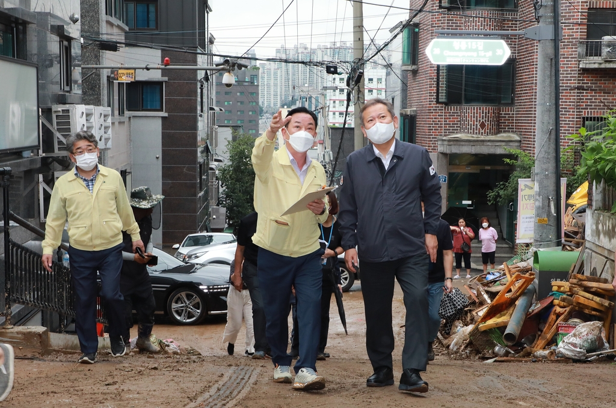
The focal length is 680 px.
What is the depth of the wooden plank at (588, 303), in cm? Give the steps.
Edges: (573, 298), (607, 310)
Real size ≈ 39.9 cm
Apparent size = √((607 - 573)² + (310 - 298)²) = 36 px
Distance = focal length × real size / apparent size = 680 × 39.9 / 36 = 753.7 cm
